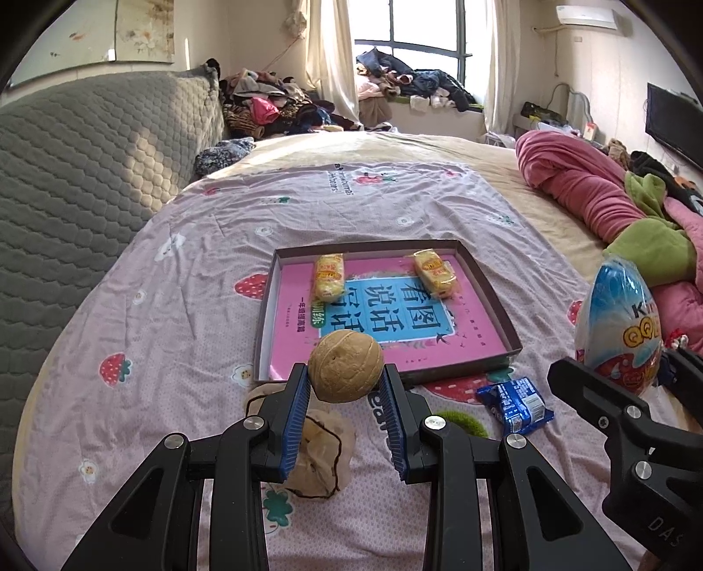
Which of these two is further from the camera: the spot at column 301, row 174, the spot at column 450, row 124? the spot at column 450, row 124
Looking from the camera, how much further away is the spot at column 396, row 72 than the spot at column 215, row 142, in meters? roughly 0.91 m
Say the depth of the spot at column 532, row 102. (Unit: meters) roughly 1.89 m
For this image, is the camera closer to the spot at column 544, row 424 or not, when compared with the spot at column 527, row 127? True or false? true
How far is it from the spot at column 215, row 142 over to the spot at column 450, row 124, in meters? roughly 2.31 m
